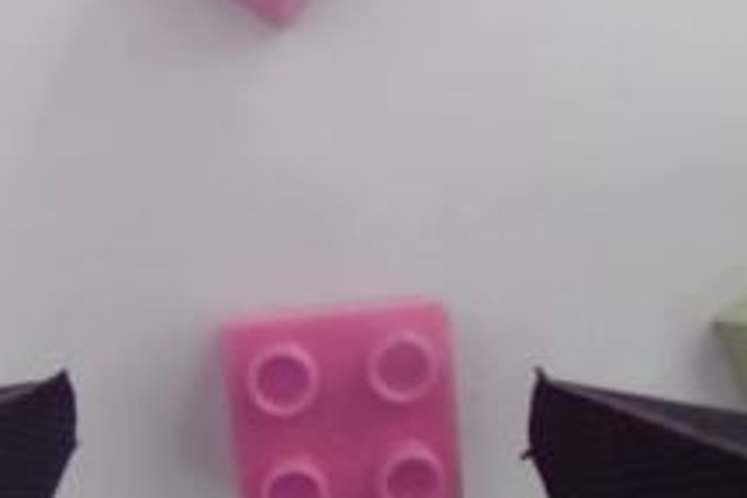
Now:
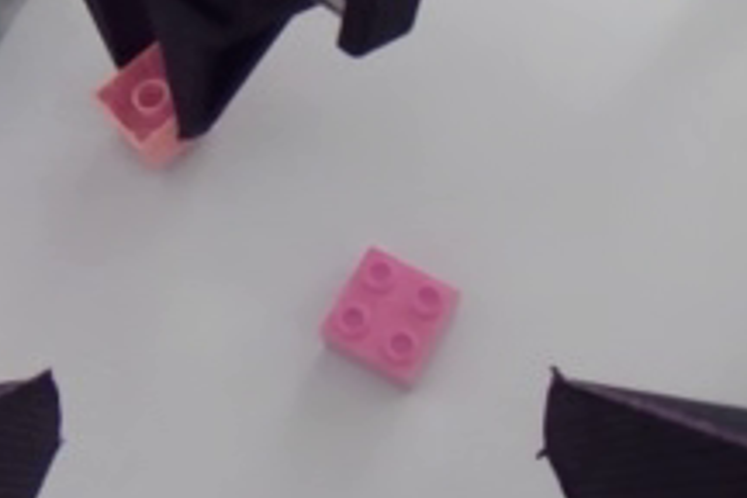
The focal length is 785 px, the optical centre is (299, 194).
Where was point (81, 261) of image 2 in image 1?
out of view
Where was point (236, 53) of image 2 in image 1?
out of view
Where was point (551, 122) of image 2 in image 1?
out of view
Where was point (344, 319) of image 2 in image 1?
out of view
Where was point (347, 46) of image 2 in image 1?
out of view
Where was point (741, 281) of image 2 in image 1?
out of view
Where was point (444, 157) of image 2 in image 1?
out of view
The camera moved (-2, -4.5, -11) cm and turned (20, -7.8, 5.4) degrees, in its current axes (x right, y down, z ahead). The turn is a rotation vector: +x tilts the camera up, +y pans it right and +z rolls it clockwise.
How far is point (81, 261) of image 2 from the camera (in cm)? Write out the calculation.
Match in image 1: out of view, so can't triangulate
Estimated depth ≈ 27.0 cm
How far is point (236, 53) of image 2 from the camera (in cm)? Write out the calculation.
Match in image 1: out of view, so can't triangulate
Estimated depth ≈ 21.3 cm
